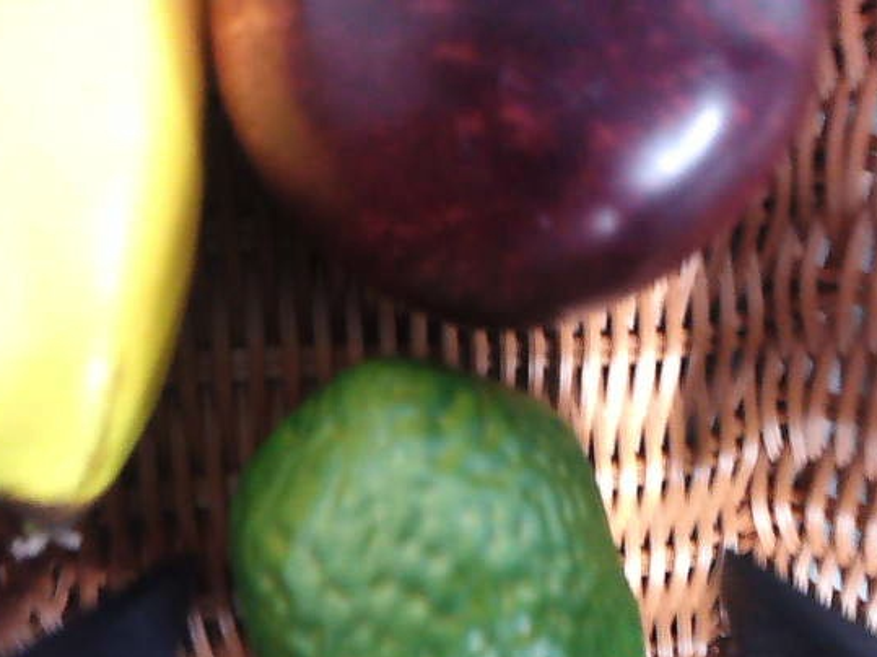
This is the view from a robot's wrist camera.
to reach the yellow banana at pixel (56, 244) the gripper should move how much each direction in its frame 5 cm left, then 6 cm up, then 2 cm back
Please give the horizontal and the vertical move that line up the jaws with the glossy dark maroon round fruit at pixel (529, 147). 1 cm right, then 7 cm up
